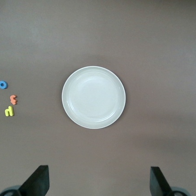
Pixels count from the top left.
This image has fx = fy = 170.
Input: How far is the beige plate located at <93, 97> beyond where the jaws currently end, along the gripper axis? (in inches)
Output: It's 15.8 in.
Input: Is the target, the beige plate located at <93, 97>, left or right of where the fingers are?
Output: left
Input: vertical gripper-frame offset to the beige plate located at <93, 97>? (in inches)
Output: Nudge it 1.8 in up.
